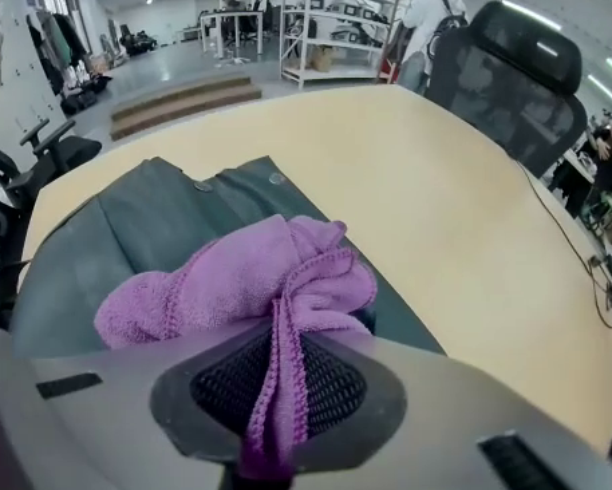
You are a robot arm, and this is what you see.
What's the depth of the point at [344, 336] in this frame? 9.7 cm
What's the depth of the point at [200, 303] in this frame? 10.1 cm
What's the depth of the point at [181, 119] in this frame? 174.3 cm
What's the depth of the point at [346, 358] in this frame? 7.7 cm
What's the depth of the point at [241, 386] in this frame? 8.1 cm
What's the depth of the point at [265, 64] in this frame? 262.6 cm
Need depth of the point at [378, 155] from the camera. 29.3 cm
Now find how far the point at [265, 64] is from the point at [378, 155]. 381.3 cm
